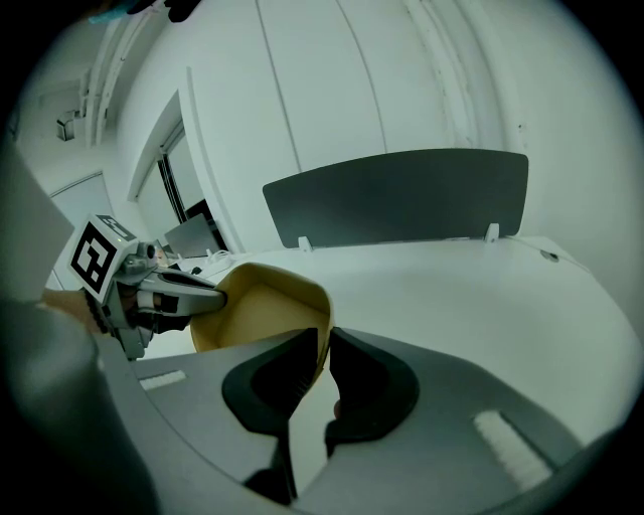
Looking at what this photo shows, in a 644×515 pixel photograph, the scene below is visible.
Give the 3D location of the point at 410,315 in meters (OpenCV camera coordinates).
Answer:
(0.148, 0.103, 0.230)

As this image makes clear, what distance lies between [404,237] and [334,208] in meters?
0.22

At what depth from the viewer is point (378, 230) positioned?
425 mm

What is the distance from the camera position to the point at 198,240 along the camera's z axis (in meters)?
0.75

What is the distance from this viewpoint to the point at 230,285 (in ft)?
0.59

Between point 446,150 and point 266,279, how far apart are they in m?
0.46

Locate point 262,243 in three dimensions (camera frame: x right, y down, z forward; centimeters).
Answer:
(-31.2, -5.8, 74.0)

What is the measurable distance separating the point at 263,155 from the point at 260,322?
60.7 cm

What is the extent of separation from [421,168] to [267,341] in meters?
0.43

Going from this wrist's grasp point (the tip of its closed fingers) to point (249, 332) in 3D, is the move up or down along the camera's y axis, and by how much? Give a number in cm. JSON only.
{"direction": "down", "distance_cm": 3.6}

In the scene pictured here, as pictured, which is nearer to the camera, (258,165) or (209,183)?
(258,165)

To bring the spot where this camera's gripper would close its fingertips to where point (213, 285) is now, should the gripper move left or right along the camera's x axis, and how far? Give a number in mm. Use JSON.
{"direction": "left", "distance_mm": 139}

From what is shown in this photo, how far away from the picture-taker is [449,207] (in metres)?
0.32

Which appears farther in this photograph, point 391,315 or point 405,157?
point 405,157

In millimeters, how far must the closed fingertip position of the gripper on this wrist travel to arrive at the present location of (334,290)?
231

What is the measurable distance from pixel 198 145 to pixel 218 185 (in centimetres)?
23.9

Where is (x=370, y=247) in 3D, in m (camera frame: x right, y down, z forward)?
(0.144, -0.022, 0.451)

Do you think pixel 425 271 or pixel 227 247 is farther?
pixel 227 247

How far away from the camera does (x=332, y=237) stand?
1.586ft

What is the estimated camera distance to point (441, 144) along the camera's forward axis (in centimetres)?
33.5

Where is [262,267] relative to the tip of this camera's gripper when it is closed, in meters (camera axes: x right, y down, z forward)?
(-0.069, -0.038, 0.074)

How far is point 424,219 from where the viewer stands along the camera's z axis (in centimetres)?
36.5

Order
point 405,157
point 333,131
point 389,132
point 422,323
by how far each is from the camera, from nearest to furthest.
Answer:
1. point 422,323
2. point 405,157
3. point 389,132
4. point 333,131

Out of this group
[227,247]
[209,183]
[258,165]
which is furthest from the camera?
[227,247]

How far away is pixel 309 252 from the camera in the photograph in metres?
0.52

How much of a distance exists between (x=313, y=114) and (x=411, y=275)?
0.57 metres

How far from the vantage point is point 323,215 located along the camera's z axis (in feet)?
1.47
